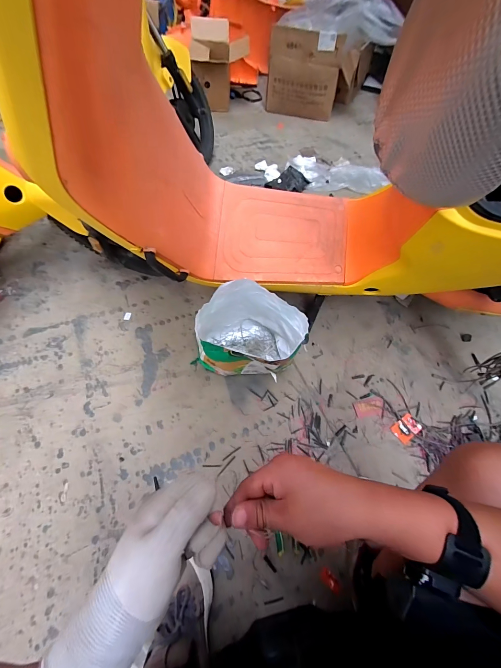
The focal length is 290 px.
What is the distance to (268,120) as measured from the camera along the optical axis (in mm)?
1614

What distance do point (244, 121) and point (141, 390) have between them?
1523 millimetres

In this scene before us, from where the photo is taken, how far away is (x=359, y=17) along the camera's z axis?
1.266m

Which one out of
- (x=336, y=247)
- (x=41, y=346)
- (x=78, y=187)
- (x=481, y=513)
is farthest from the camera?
(x=41, y=346)

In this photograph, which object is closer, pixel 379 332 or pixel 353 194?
pixel 379 332

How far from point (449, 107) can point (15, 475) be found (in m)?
1.042

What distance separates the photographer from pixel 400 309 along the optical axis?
101.3 centimetres

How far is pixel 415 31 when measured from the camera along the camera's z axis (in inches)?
12.34

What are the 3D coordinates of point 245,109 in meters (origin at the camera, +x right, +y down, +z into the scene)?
(-0.028, -1.256, 1.653)

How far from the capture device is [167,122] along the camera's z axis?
538mm

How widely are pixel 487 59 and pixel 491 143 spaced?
73mm

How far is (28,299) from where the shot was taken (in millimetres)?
961

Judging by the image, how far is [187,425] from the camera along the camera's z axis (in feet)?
2.581

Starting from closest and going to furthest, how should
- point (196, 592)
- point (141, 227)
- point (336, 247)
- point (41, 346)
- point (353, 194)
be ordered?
point (141, 227) → point (196, 592) → point (336, 247) → point (41, 346) → point (353, 194)

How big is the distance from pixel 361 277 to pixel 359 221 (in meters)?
0.129

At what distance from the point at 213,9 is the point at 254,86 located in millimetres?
421

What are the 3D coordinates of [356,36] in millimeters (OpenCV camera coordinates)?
(472, -1330, 1317)

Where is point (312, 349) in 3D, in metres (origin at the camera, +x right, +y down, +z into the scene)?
(0.192, 0.047, 0.919)

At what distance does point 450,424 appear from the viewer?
32.71 inches

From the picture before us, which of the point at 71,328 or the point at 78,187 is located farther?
the point at 71,328

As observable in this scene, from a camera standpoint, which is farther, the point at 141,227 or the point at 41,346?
the point at 41,346

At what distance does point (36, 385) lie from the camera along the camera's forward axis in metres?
0.823

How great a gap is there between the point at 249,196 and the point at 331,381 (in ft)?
1.846
